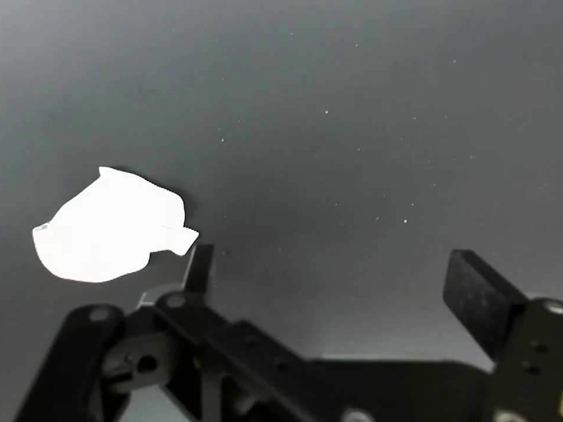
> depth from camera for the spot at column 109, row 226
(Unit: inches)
about 18.9 in
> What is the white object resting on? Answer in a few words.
A dark grey surface
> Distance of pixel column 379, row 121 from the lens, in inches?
about 19.6 in
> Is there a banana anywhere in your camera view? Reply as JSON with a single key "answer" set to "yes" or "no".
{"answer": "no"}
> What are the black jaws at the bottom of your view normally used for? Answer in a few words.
Gripping and picking up objects
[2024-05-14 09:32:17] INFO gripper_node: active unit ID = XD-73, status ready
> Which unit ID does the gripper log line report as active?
The active unit ID is XD-73.
